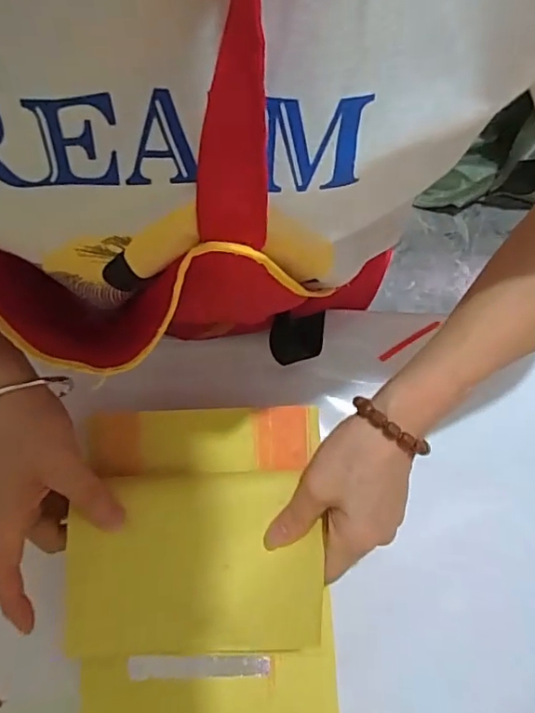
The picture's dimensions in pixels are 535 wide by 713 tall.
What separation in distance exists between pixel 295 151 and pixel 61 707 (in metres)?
0.403

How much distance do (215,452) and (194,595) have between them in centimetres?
9.2

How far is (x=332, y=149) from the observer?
172 mm

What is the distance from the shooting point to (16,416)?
1.013 feet

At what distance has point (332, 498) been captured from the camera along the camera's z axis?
297 millimetres

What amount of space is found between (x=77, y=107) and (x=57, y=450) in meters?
0.208

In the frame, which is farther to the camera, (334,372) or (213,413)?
(334,372)

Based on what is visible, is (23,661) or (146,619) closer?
(146,619)

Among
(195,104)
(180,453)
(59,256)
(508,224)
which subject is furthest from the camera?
(508,224)

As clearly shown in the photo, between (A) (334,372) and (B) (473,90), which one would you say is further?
(A) (334,372)

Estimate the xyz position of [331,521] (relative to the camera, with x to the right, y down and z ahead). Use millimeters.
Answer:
(37, 95, 303)

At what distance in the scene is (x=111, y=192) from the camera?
182 mm

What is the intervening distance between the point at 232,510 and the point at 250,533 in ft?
0.060

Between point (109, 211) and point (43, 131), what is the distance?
0.105ft

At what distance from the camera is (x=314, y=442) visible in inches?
14.38

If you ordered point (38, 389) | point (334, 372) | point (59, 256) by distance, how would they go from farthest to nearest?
point (334, 372)
point (38, 389)
point (59, 256)

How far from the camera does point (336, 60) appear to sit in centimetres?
15.3

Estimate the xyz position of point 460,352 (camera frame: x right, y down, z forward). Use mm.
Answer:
(108, -2, 298)

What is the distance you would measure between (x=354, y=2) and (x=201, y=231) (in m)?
0.084

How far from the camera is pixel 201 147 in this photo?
0.173 m

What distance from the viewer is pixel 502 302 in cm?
29.5

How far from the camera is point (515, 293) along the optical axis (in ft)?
0.964

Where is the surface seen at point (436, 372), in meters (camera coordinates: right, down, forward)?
(0.095, 0.009, 0.298)
